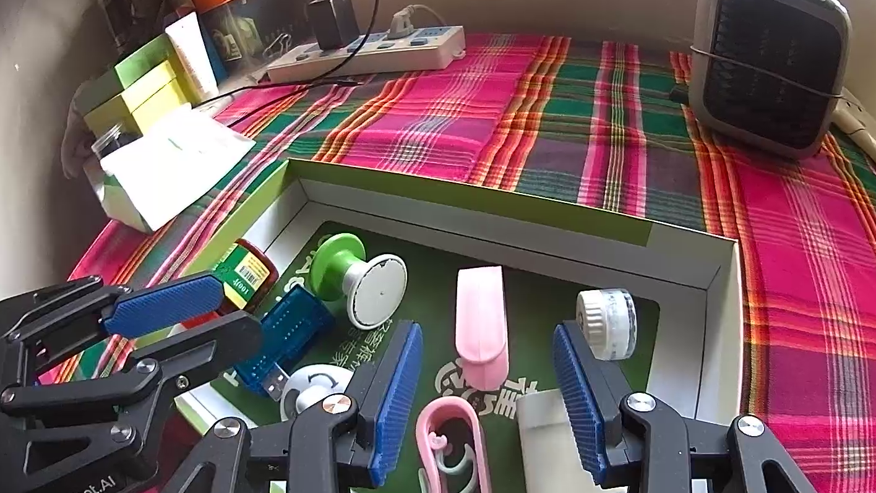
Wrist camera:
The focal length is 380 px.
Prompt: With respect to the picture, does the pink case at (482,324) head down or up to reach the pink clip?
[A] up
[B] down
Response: [B] down

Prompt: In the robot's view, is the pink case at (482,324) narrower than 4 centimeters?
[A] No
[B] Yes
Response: [B] Yes

